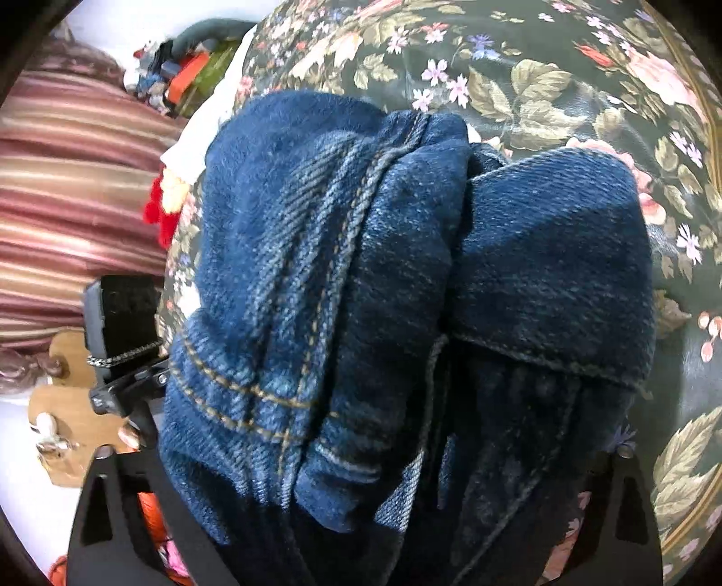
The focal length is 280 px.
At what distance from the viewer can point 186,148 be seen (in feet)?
1.547

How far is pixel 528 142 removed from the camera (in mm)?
82

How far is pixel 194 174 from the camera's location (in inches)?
18.79

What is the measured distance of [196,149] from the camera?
46.5cm

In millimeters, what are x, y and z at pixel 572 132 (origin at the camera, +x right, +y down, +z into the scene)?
(80, -66, 70)

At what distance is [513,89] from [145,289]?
32.3 cm

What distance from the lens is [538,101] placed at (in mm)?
75

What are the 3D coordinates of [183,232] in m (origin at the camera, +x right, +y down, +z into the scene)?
(-0.303, -0.116, 0.378)

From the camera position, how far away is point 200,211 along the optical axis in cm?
36.8

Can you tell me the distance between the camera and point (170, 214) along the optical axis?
1.636ft

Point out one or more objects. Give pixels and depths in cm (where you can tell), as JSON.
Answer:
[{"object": "floral bedspread", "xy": [564, 90]}, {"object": "striped curtain", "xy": [68, 203]}, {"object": "red plush toy", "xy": [160, 212], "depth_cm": 50.5}]

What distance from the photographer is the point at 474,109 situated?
9.2 centimetres
